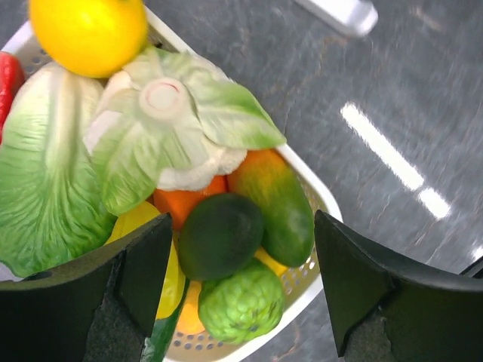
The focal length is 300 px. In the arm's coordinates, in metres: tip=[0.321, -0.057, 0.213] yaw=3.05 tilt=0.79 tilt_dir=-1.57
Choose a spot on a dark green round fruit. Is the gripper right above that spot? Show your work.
Dark green round fruit: at (222, 233)
Spot straight below the gripper: (252, 198)
Gap right in the image: about -0.019 m
Gap up in the image: about -0.022 m
Image right, in the arm's axes = (cos(yaw), sin(yaw)) = (cos(3.05), sin(3.05)) = (-0.996, 0.091)
Image up, in the arm's axes = (-sin(yaw), cos(yaw)) = (-0.091, -0.996)
Move = gap right * image right + gap up * image up = -0.019 * (-0.996, 0.091) + (-0.022) * (-0.091, -0.996) = (0.021, 0.020) m
Goal = tip + move = (0.321, -0.057) + (0.021, 0.020) = (0.342, -0.037) m
Length of the move = sqrt(0.021^2 + 0.020^2) = 0.029 m
Lined up (within 0.02 m)? 0.029 >= 0.02, so no
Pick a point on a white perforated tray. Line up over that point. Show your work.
White perforated tray: at (303, 282)
Spot straight below the gripper: (252, 198)
Gap right in the image: about 0.043 m
Gap up in the image: about -0.088 m
Image right, in the arm's axes = (cos(yaw), sin(yaw)) = (cos(3.05), sin(3.05)) = (-0.996, 0.091)
Image up, in the arm's axes = (-sin(yaw), cos(yaw)) = (-0.091, -0.996)
Move = gap right * image right + gap up * image up = 0.043 * (-0.996, 0.091) + (-0.088) * (-0.091, -0.996) = (-0.035, 0.092) m
Goal = tip + move = (0.321, -0.057) + (-0.035, 0.092) = (0.286, 0.035) m
Length of the move = sqrt((-0.035)^2 + 0.092^2) = 0.098 m
Lined up already (within 0.02 m)? 0.098 >= 0.02, so no
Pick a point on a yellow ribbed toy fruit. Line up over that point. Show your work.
Yellow ribbed toy fruit: at (93, 37)
Spot straight below the gripper: (252, 198)
Gap right in the image: about -0.109 m
Gap up in the image: about 0.116 m
Image right, in the arm's axes = (cos(yaw), sin(yaw)) = (cos(3.05), sin(3.05)) = (-0.996, 0.091)
Image up, in the arm's axes = (-sin(yaw), cos(yaw)) = (-0.091, -0.996)
Move = gap right * image right + gap up * image up = -0.109 * (-0.996, 0.091) + 0.116 * (-0.091, -0.996) = (0.098, -0.125) m
Goal = tip + move = (0.321, -0.057) + (0.098, -0.125) = (0.419, -0.182) m
Length of the move = sqrt(0.098^2 + (-0.125)^2) = 0.159 m
Lined up already (within 0.02 m)? 0.159 >= 0.02, so no
